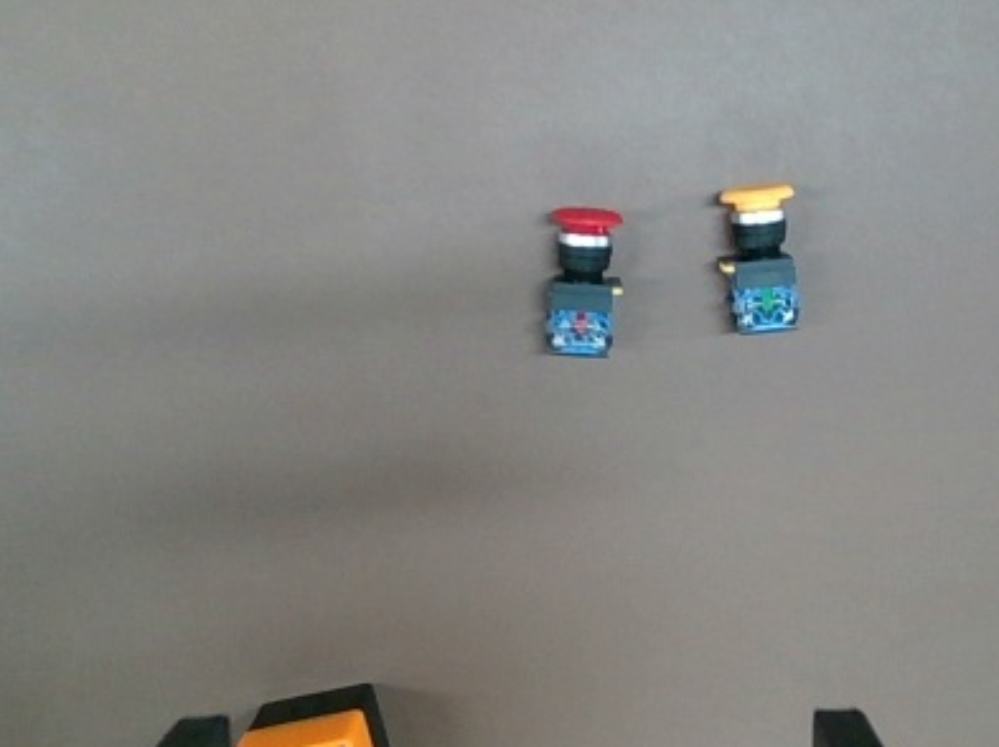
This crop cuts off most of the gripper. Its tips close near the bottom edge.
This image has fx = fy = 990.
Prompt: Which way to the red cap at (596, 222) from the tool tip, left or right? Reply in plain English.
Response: With the gripper as reference, the red cap at (596, 222) sits to the right.

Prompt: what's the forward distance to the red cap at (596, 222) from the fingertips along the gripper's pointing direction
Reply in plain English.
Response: For the fingertips to be even with the red cap at (596, 222), the arm must advance 360 millimetres.

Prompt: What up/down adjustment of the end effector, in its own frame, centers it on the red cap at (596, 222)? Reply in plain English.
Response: The up/down offset of the red cap at (596, 222) from the tool axis, in the gripper frame, is 96 millimetres up.

